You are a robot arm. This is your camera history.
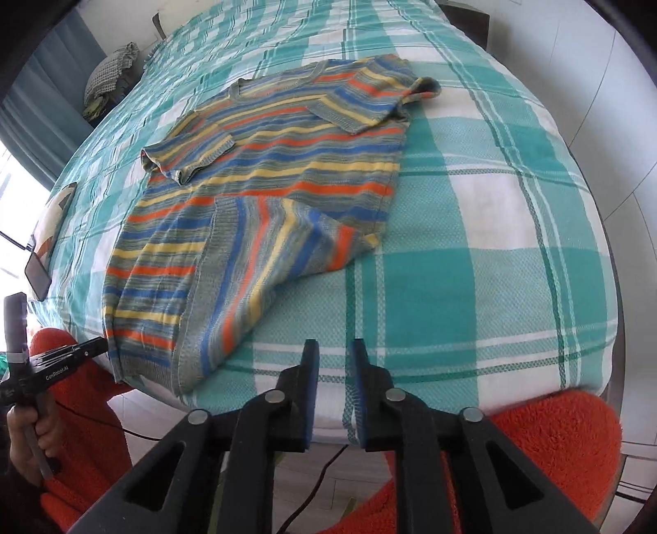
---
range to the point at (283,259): 19 cm
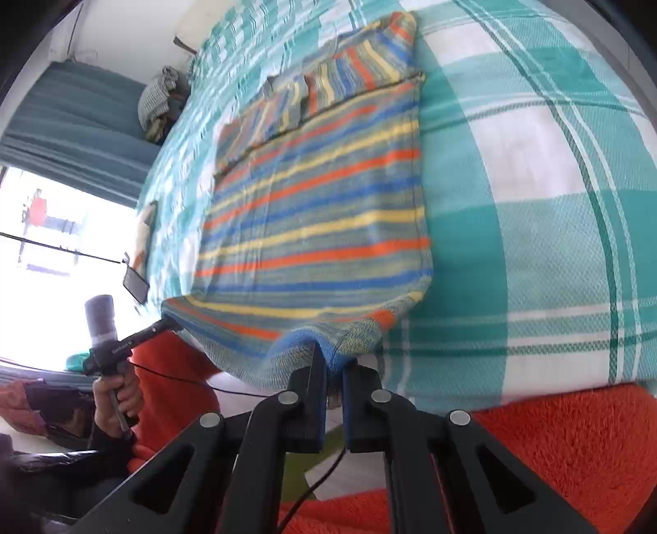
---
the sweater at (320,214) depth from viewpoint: 23 cm
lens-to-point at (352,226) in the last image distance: 20 cm
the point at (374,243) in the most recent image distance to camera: 19 cm
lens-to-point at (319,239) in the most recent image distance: 22 cm
